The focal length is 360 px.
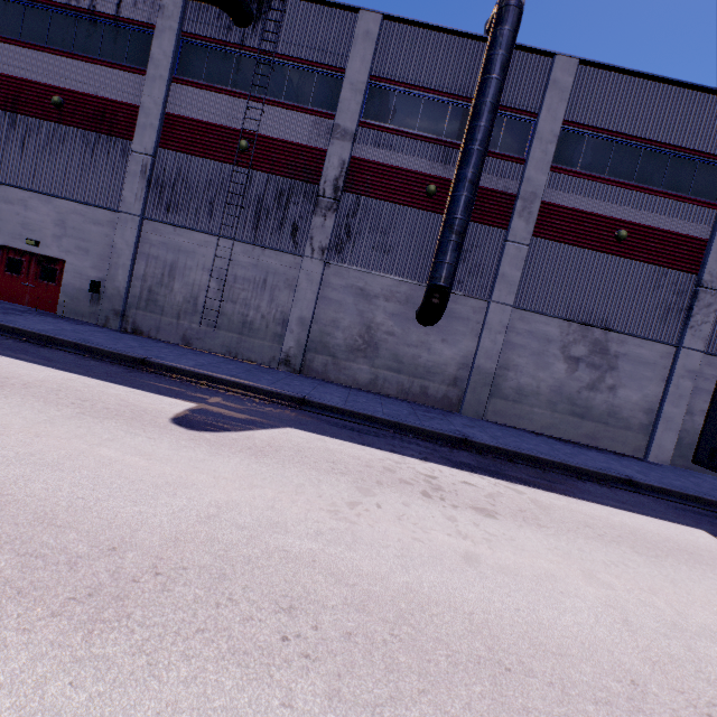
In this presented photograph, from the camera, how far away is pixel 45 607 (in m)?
2.65

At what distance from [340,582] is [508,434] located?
36.5 ft

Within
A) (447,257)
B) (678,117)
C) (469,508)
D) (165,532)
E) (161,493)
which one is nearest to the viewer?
(165,532)

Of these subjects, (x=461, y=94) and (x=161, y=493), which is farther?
(x=461, y=94)

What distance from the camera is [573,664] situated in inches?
131

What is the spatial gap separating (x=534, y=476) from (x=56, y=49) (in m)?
24.2

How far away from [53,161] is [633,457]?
2746 cm

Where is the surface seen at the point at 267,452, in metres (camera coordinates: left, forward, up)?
(1.69, 6.64, -1.73)

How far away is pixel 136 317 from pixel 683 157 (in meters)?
23.8

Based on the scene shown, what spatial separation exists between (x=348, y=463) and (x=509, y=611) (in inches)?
148

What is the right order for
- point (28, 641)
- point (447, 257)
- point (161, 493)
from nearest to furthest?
point (28, 641) → point (161, 493) → point (447, 257)

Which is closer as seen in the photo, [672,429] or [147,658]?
[147,658]

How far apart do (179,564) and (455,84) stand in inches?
714

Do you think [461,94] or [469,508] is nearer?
[469,508]

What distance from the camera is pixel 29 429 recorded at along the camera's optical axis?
529 centimetres

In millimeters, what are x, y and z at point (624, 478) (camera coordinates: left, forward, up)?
(-7892, 10633, -3572)

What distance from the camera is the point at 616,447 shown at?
15250mm

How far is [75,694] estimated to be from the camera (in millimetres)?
2160

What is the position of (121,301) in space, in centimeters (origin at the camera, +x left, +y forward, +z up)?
(1013, 1533, 242)

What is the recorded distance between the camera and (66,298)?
1561 centimetres

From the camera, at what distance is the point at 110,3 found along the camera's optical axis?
14836mm

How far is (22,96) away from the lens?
15164mm

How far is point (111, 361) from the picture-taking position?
10.5m
